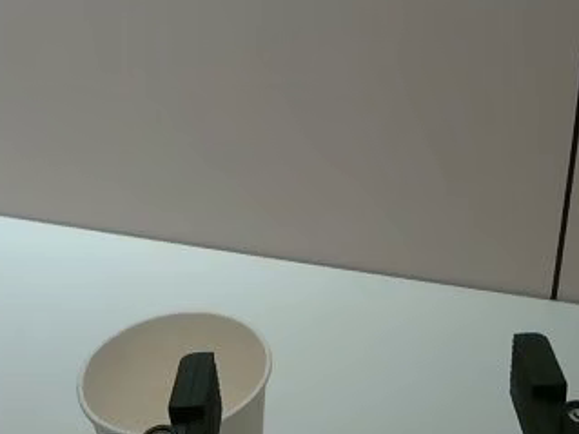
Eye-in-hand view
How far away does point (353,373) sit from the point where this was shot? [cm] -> 52.0 cm
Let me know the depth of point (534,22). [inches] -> 18.6 in
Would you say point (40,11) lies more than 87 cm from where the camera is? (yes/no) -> no
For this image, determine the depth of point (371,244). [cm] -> 61.3 cm
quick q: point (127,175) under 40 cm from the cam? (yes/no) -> no
